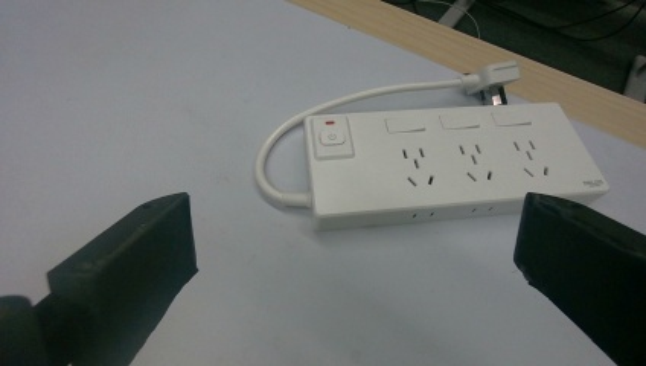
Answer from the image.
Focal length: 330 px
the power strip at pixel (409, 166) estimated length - 20.9 cm
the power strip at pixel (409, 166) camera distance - 23.6 cm
